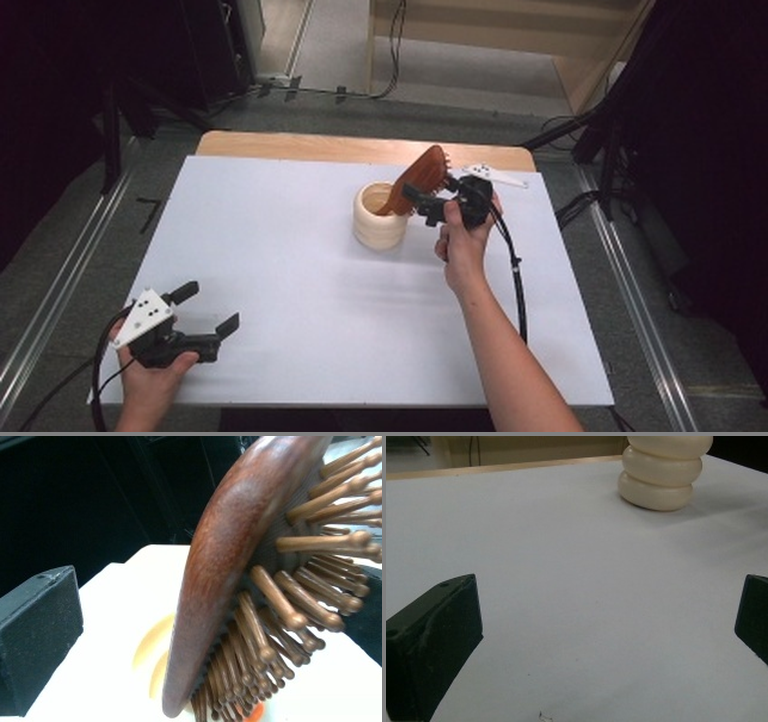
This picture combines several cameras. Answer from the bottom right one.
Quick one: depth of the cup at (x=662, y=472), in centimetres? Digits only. 30.7
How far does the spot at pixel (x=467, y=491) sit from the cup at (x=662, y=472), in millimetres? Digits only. 248
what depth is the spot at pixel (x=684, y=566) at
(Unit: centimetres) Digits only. 25.0
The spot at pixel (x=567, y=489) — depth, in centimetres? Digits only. 37.8
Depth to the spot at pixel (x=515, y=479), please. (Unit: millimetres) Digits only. 390
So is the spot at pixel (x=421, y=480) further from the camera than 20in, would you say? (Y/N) N
